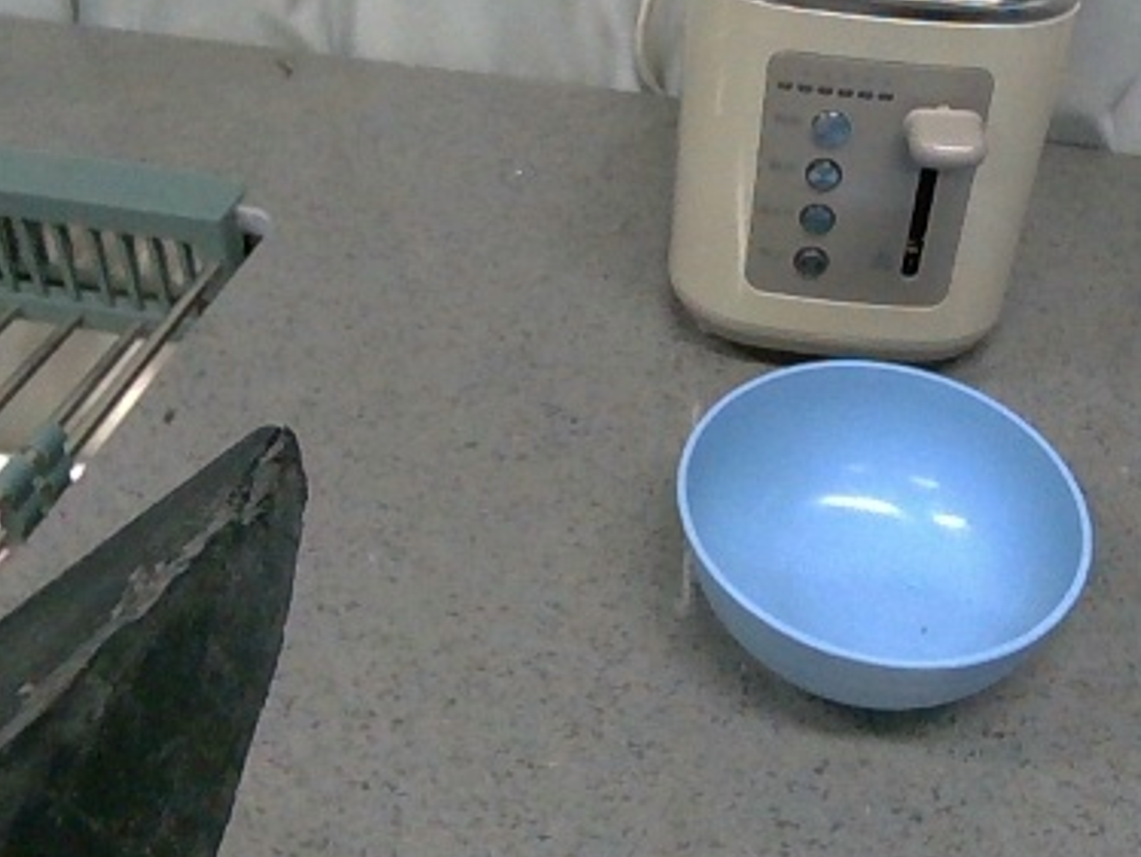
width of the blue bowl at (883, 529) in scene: 13.5 cm.
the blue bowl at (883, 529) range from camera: 45.7 cm.
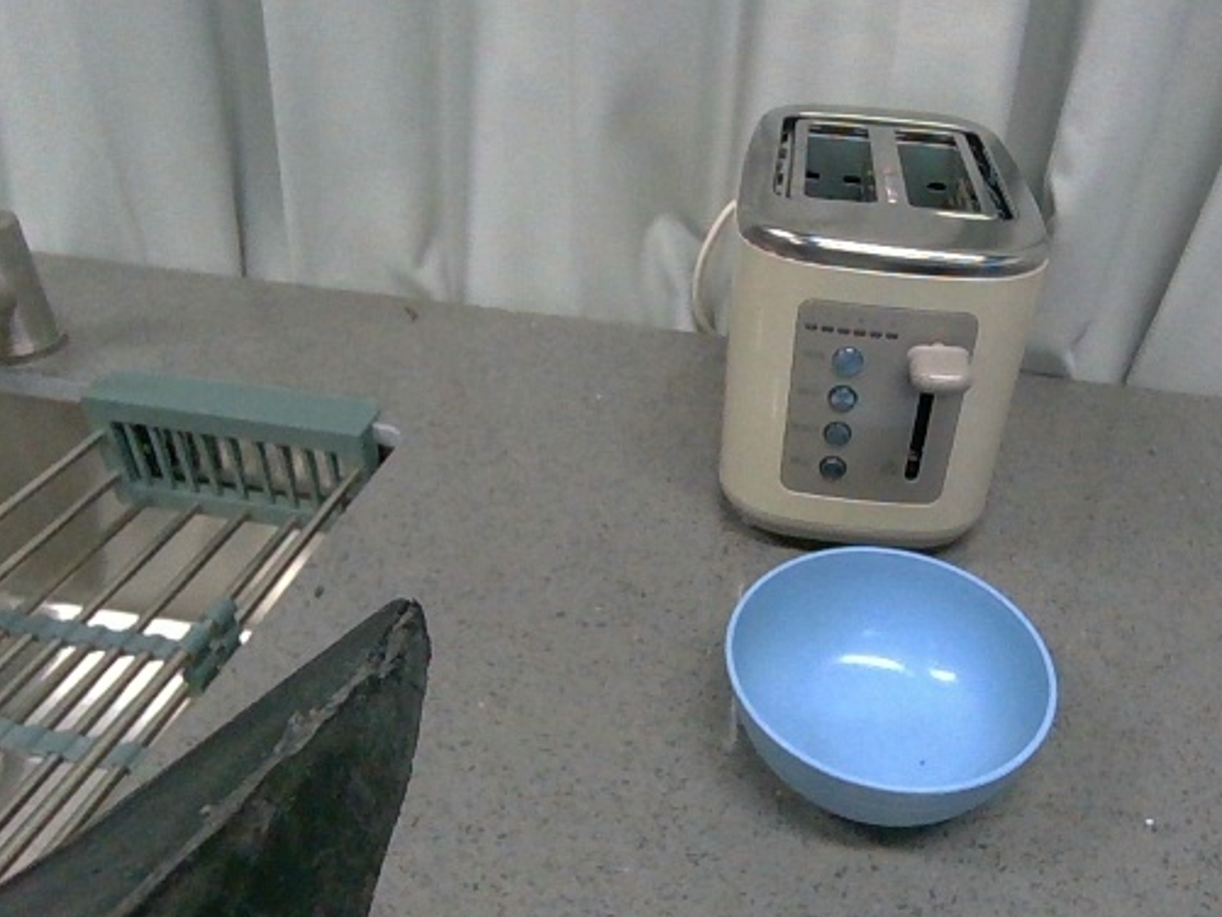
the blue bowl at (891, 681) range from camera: 45.7 cm.
